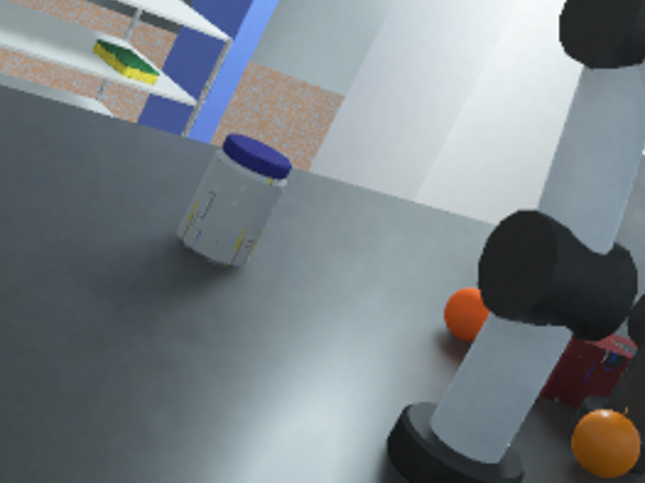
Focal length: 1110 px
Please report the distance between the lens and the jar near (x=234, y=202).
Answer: About 107.0 cm.
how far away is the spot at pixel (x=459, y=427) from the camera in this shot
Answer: About 84.5 cm.
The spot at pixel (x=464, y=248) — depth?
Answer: About 162.9 cm.
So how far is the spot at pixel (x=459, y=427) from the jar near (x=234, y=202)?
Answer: About 34.1 cm.
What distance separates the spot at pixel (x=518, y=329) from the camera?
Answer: About 82.0 cm.
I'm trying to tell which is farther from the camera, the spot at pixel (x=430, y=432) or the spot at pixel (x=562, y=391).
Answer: The spot at pixel (x=562, y=391).
